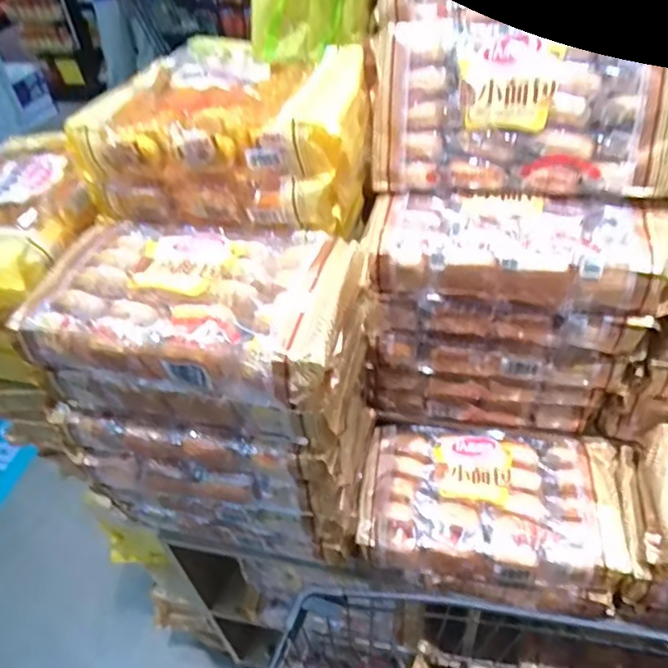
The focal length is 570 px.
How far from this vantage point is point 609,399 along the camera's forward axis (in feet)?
2.497

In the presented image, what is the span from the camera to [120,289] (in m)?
0.608

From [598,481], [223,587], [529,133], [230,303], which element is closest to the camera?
[230,303]

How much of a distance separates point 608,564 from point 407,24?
2.237 feet

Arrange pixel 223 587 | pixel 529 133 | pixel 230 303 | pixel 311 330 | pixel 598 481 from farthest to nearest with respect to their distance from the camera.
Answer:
pixel 223 587
pixel 598 481
pixel 529 133
pixel 230 303
pixel 311 330

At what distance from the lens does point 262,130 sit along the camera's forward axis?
586 mm

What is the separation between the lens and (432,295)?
0.677m

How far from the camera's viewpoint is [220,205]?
651 mm

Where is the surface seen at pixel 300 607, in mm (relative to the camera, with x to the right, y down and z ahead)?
(-46, 370, 769)

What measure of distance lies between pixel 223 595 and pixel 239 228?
76.3 centimetres

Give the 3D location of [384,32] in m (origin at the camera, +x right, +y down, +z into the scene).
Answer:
(0.059, -0.351, 0.663)

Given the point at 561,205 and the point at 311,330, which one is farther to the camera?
the point at 561,205

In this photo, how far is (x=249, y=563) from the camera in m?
1.016

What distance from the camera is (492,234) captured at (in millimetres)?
651

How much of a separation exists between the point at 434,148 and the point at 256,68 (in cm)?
24.8

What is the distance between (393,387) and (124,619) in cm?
115.6

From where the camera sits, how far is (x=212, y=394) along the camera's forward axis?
56.8cm

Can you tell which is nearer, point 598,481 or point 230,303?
point 230,303

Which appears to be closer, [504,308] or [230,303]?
[230,303]

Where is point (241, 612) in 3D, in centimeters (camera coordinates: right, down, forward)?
(-17.4, 52.2, 106.7)

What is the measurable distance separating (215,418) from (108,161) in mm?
313

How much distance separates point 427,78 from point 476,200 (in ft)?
0.496

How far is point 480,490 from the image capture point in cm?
77.1
